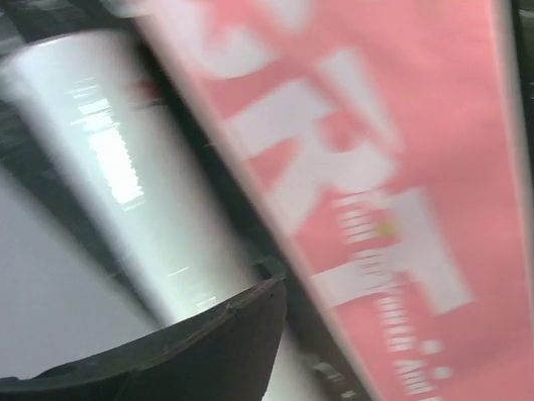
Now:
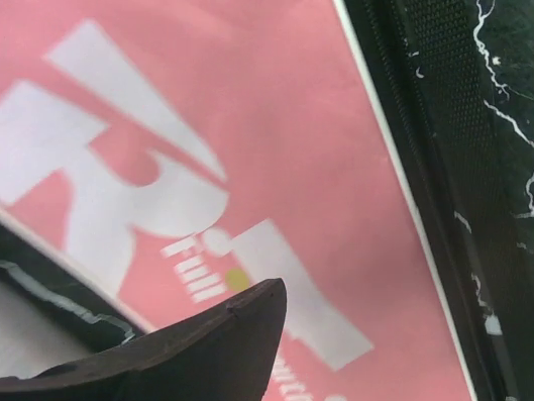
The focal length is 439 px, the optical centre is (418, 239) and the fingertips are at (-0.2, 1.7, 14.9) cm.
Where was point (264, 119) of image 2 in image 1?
[436, 116]
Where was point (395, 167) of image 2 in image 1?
[512, 158]
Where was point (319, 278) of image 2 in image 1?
[444, 235]
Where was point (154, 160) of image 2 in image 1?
[354, 136]
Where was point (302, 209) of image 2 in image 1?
[444, 181]
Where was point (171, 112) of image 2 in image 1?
[378, 105]
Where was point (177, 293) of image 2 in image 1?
[335, 236]
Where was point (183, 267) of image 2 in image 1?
[346, 216]
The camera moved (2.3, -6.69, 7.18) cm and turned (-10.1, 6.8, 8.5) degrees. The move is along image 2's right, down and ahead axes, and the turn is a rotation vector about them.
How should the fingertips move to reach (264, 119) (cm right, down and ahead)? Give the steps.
Match in image 1: (436, 116)
Lens distortion: small
Corrected for the turn = (436, 116) rotated by (10.1, -6.8, -8.5) degrees = (357, 29)
Disparity in x = 357 - 264 = 93 px
Pixels from centre = 357 - 418 = -61 px
Depth = (focal length * move right - pixels from centre * move ahead) / disparity = (439 * 2.3 - (-61) * 7.18) / 93 = (1009.7 - (-437.98)) / 93 = 1447.68 / 93 = 15.6 cm
Right of the camera = (x - centre x) * depth / focal length = (264 - 418) * 15.6 / 439 = -5.5 cm
Down from the camera = (y - centre y) * depth / focal length = (119 - 239) * 15.6 / 439 = -4.3 cm
Offset = (right, down, depth) - fingertips = (-5.5, -4.3, 15.6) - (-0.2, 1.7, 14.9) = (-5.3, -6.0, 0.7) cm
Between the fingers? no
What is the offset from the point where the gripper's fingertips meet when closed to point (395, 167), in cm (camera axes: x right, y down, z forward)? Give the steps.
Match in image 1: (512, 158)
Lens distortion: small
Corrected for the turn = (512, 158) rotated by (10.1, -6.8, -8.5) degrees = (443, 67)
Disparity in y = 67 - 167 = -100 px
Pixels from centre = 67 - 239 = -172 px
Depth = (focal length * move down - pixels from centre * move ahead) / disparity = (439 * (-6.69) - (-172) * 7.18) / (-100) = (-2936.91 - (-1234.96)) / (-100) = -1701.95 / (-100) = 17.0 cm
Right of the camera = (x - centre x) * depth / focal length = (395 - 418) * 17.0 / 439 = -0.9 cm
Down from the camera = (y - centre y) * depth / focal length = (167 - 239) * 17.0 / 439 = -2.8 cm
Offset = (right, down, depth) - fingertips = (-0.9, -2.8, 17.0) - (-0.2, 1.7, 14.9) = (-0.7, -4.5, 2.1) cm
Between the fingers? no
